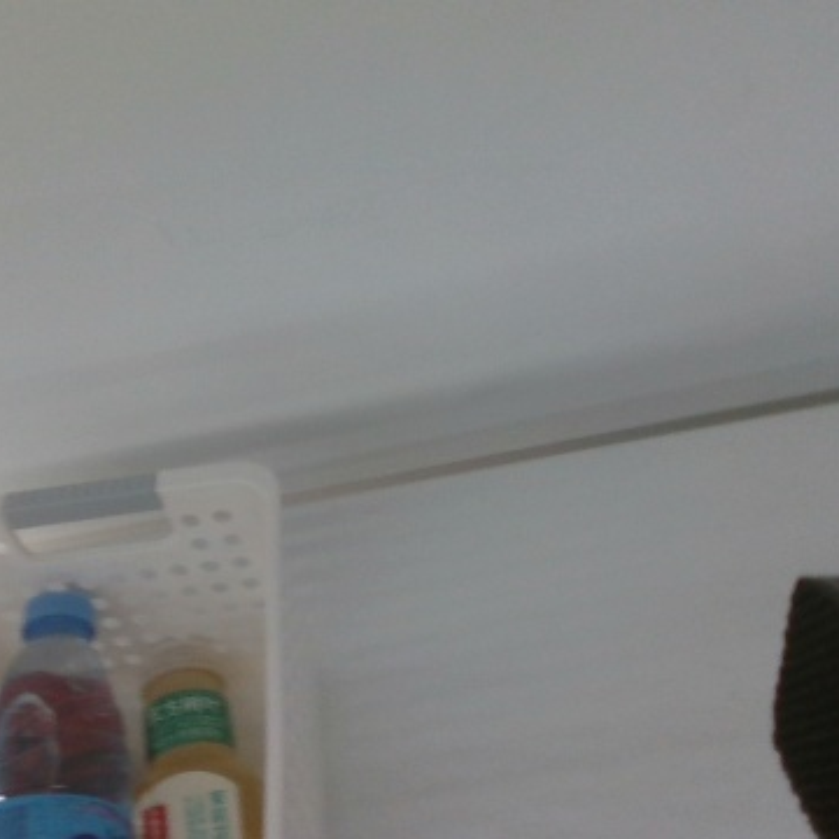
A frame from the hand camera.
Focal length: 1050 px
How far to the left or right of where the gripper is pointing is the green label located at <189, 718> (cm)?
6.5 centimetres to the left.
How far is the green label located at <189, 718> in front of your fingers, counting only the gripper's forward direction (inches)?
Approx. 11.9 inches.
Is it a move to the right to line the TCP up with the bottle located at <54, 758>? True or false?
false
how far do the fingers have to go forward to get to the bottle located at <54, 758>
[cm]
Close to 23.9 centimetres.
